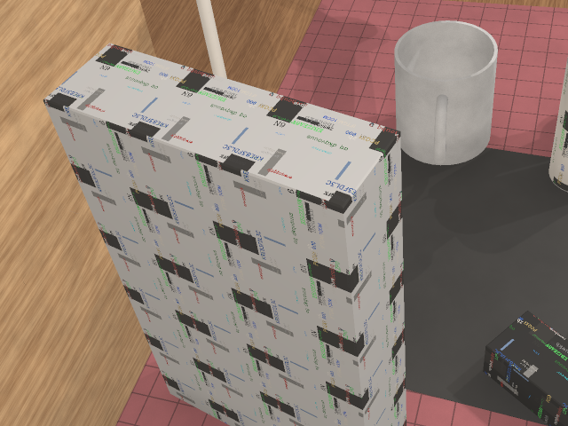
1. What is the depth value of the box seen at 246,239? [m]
0.40
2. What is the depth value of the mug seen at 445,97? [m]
0.70
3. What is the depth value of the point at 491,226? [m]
0.71
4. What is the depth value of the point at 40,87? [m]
0.92
